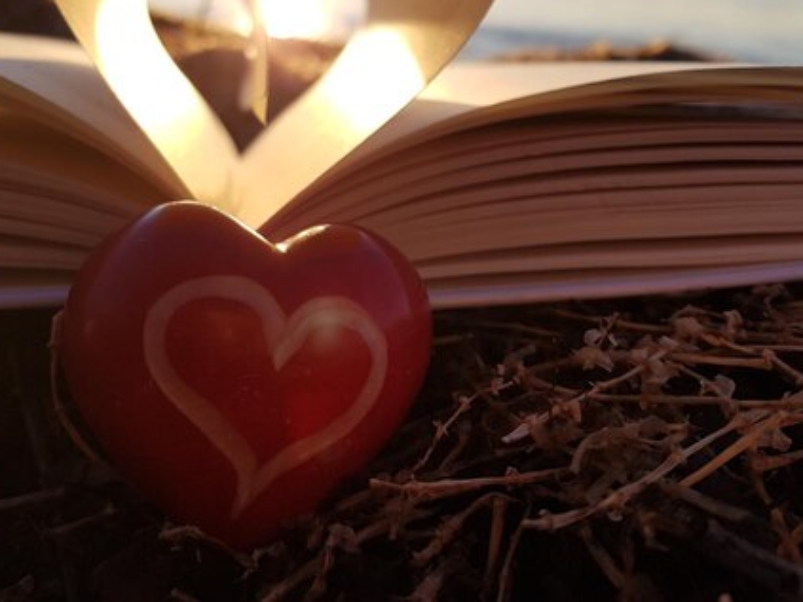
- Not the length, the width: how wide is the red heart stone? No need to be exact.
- 5 centimeters
